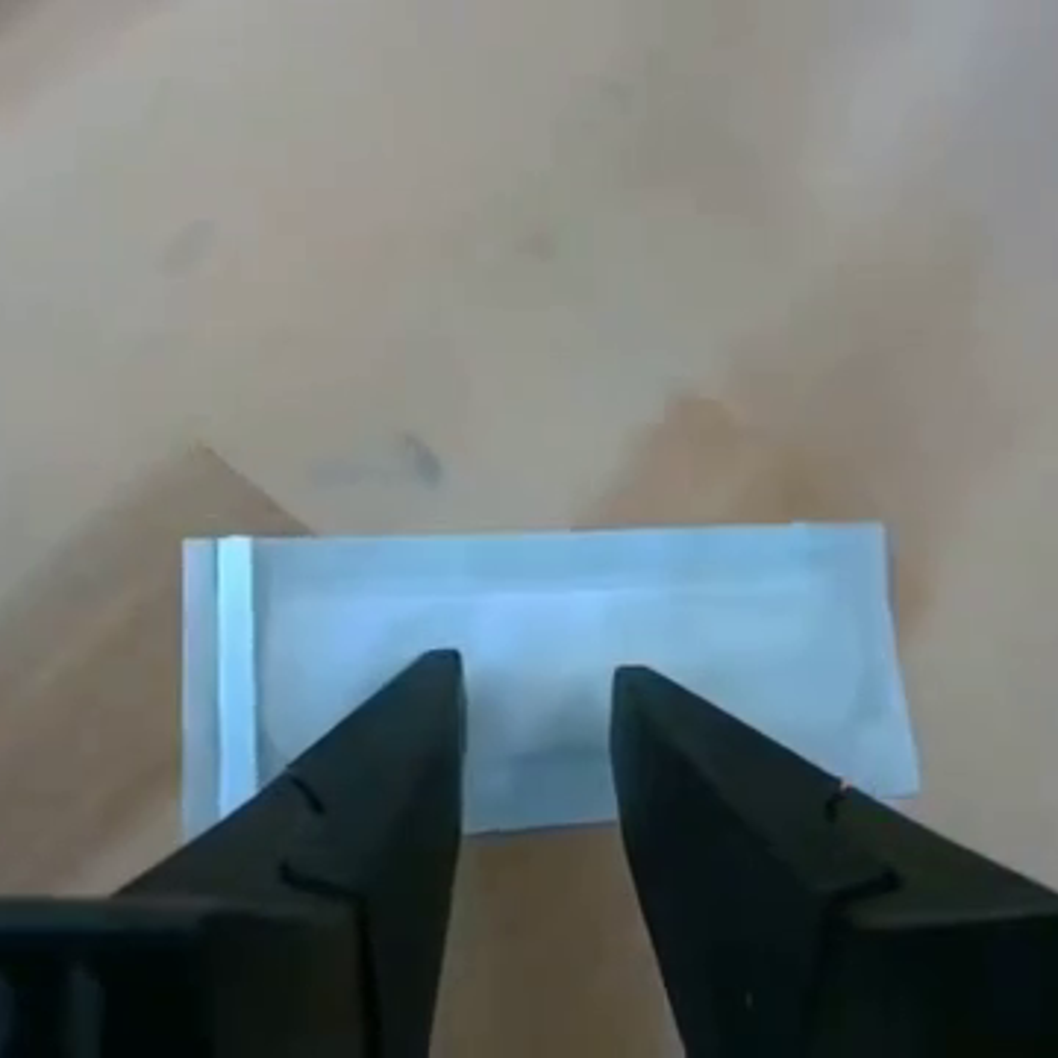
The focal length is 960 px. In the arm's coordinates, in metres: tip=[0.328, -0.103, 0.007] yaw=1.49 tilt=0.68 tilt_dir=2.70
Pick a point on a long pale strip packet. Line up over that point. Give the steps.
Long pale strip packet: at (668, 601)
Spot straight below the gripper: (519, 705)
Offset right in the image ≈ 0.019 m
Offset up in the image ≈ 0.013 m
Image right, in the arm's axes = (cos(yaw), sin(yaw)) = (cos(1.49), sin(1.49)) = (0.081, 0.997)
Image up, in the arm's axes = (-sin(yaw), cos(yaw)) = (-0.997, 0.081)
Move = offset right × image right + offset up × image up = 0.019 × (0.081, 0.997) + 0.013 × (-0.997, 0.081) = (-0.011, 0.020) m
Goal = tip + move = (0.328, -0.103) + (-0.011, 0.020) = (0.317, -0.083) m
Distance to move = √((-0.011)² + 0.020²) = 0.023 m
Already lined up (within 0.02 m)? 0.023 ≥ 0.02, so no
